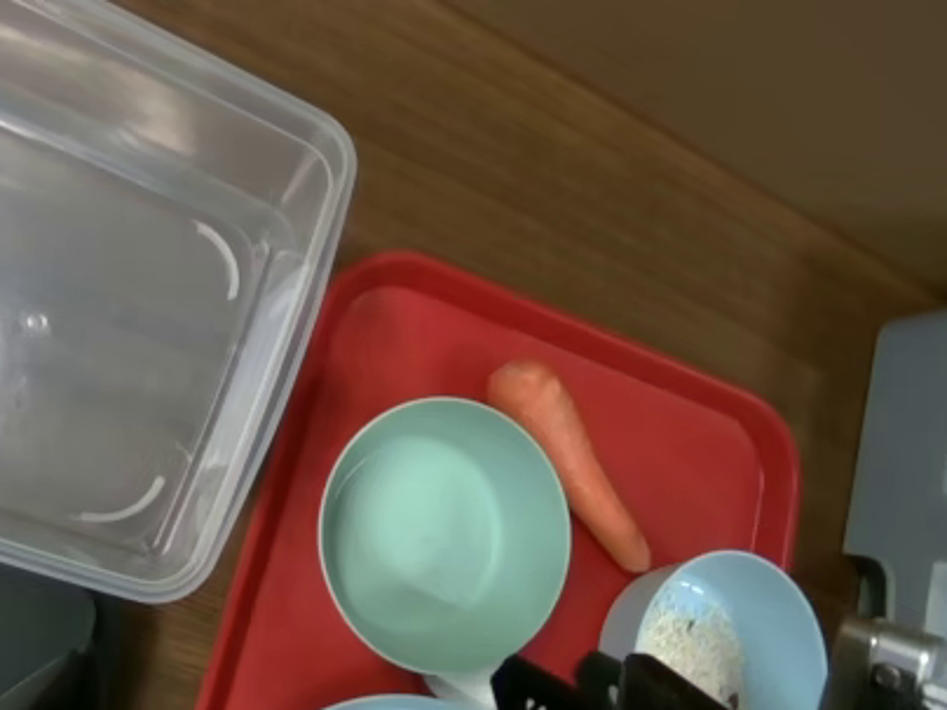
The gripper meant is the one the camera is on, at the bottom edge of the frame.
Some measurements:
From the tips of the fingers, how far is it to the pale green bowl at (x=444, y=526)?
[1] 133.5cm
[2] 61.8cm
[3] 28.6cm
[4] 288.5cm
[3] 28.6cm

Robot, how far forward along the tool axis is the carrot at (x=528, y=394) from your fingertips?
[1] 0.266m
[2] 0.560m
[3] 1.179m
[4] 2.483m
[1] 0.266m

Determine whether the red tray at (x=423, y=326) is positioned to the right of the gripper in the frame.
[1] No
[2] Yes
[2] Yes

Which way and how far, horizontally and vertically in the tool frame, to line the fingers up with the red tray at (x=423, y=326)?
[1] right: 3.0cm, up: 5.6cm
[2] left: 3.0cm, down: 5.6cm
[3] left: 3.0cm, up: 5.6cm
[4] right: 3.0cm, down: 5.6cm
[4] right: 3.0cm, down: 5.6cm

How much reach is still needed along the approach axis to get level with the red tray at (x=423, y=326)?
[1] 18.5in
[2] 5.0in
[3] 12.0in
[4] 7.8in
[3] 12.0in

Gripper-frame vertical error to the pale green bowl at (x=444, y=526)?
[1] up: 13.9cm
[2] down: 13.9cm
[2] down: 13.9cm

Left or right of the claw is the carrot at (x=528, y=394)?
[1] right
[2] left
[1] right

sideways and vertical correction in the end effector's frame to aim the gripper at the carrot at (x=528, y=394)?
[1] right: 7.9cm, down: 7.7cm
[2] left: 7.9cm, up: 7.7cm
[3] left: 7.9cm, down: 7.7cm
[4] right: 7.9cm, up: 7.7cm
[1] right: 7.9cm, down: 7.7cm

